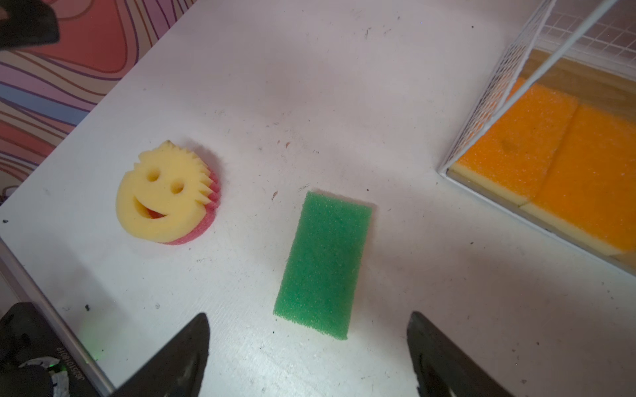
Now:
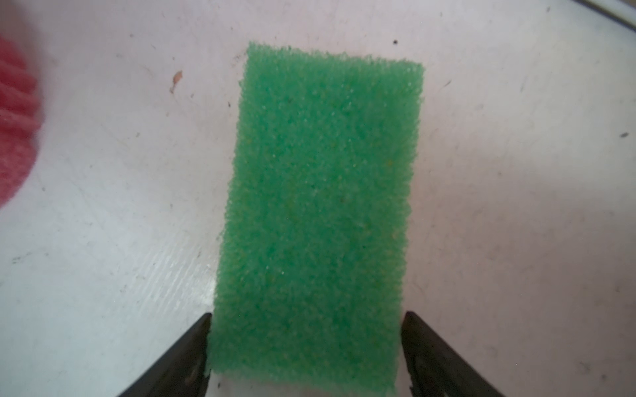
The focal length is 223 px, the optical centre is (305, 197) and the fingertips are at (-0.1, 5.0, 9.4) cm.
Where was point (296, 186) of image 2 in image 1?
[317, 246]
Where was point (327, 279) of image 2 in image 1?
[324, 285]
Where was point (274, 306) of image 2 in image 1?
[302, 292]
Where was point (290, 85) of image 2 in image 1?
[320, 208]
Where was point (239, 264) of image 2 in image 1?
[292, 273]
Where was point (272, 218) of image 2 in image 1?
[307, 257]
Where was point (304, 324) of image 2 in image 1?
[313, 302]
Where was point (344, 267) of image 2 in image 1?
[331, 281]
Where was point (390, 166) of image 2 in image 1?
[354, 245]
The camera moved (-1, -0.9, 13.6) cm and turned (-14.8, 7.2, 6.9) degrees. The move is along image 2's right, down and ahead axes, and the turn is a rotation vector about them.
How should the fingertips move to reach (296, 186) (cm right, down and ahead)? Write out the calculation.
In image 1: (317, 246)
Lens distortion: small
Without the rotation = (317, 246) rotated by (14.8, -7.2, -6.9) degrees = (291, 188)
Parallax in x = 291 - 296 = -5 px, too small to triangulate
Depth ≈ 8.3 cm
Right of the camera = (x - centre x) · depth / focal length = (296 - 305) · 8.3 / 223 = -0.3 cm
Down from the camera = (y - centre y) · depth / focal length = (186 - 197) · 8.3 / 223 = -0.4 cm
From the fingertips = (right, down, depth) - fingertips = (-0.3, -0.4, 8.3) - (-0.1, 5.0, 9.4) = (-0.2, -5.4, -1.1) cm
Between the fingers? no
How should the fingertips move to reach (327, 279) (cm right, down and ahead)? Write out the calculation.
In image 1: (324, 285)
Lens distortion: small, but non-square pixels can throw off triangulation
Depth ≈ 8.1 cm
Right of the camera ≈ 0.8 cm
Down from the camera ≈ 2.8 cm
From the fingertips = (right, down, depth) - fingertips = (0.8, 2.8, 8.1) - (-0.1, 5.0, 9.4) = (0.9, -2.2, -1.3) cm
Between the fingers? no
